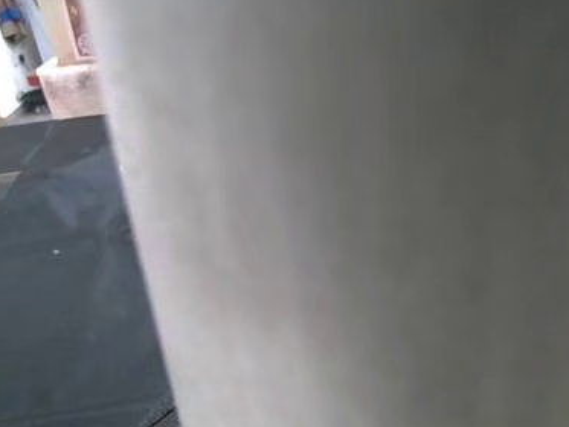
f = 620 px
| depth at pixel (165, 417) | 7.4cm |
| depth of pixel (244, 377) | 5.3cm |
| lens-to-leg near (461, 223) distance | 4.1cm |
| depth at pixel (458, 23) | 3.7cm |
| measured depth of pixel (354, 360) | 4.8cm |
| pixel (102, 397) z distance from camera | 31.1cm |
